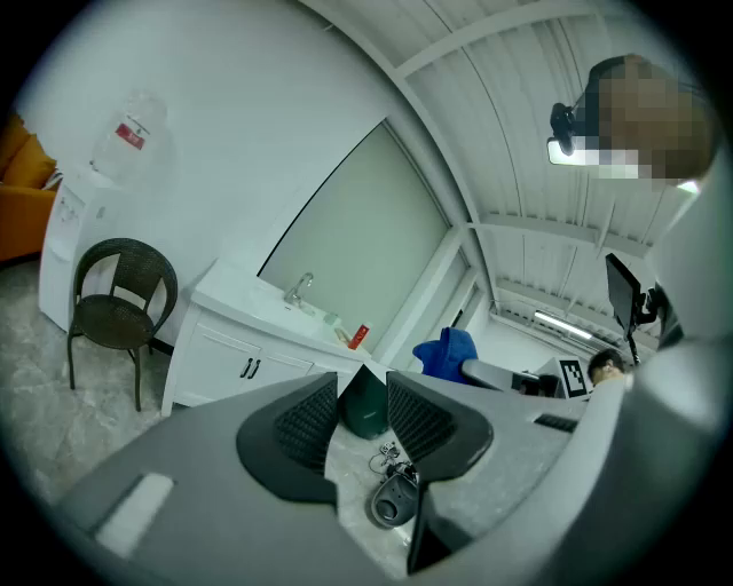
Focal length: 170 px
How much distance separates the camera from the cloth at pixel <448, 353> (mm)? 199mm
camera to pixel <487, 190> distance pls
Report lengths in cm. 171.3cm
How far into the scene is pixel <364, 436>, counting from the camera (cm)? 124.5cm
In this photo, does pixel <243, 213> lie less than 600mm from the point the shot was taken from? nope
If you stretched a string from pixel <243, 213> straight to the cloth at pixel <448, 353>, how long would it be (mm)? 1211mm
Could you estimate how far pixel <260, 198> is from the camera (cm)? 90.6cm
